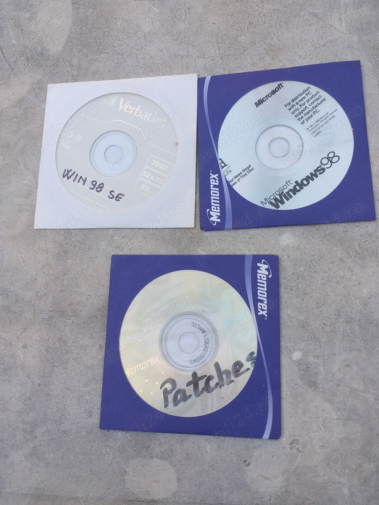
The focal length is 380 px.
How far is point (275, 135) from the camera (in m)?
0.281
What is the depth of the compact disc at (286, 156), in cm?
28.3
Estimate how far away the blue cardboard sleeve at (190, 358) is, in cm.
26.8
